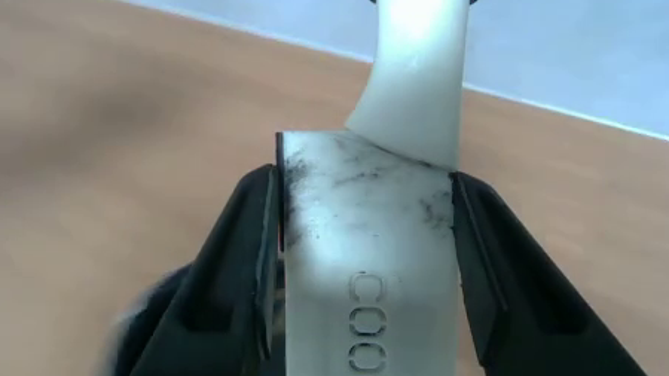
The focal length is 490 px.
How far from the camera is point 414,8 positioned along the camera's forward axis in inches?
4.97

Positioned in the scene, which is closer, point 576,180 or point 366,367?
point 366,367

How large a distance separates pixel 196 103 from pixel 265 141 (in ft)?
0.500

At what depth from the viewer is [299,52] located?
0.790 metres

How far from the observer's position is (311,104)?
2.333ft

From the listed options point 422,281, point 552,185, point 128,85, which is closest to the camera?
point 422,281

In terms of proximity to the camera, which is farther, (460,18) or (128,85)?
(128,85)

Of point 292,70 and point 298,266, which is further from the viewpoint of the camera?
point 292,70

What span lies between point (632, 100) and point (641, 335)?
0.973 feet

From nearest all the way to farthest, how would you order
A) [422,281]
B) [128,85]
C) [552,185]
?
[422,281] < [552,185] < [128,85]

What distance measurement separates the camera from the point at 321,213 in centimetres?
11.9

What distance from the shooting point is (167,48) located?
83.6cm

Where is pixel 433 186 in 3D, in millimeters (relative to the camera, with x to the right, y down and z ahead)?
(24, 0, 120)

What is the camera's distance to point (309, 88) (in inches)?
28.91

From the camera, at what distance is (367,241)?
0.390ft

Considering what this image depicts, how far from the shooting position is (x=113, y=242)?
22.97 inches

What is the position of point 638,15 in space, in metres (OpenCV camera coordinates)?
(0.330, -0.188, 0.534)

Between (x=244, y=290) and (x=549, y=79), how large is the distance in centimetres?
64.8

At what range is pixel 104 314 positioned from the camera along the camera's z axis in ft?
1.720

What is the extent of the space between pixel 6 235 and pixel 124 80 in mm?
307

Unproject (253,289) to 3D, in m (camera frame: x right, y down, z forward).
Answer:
(-0.015, 0.018, 0.086)

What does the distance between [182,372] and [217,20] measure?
874mm

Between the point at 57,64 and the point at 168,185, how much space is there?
391mm
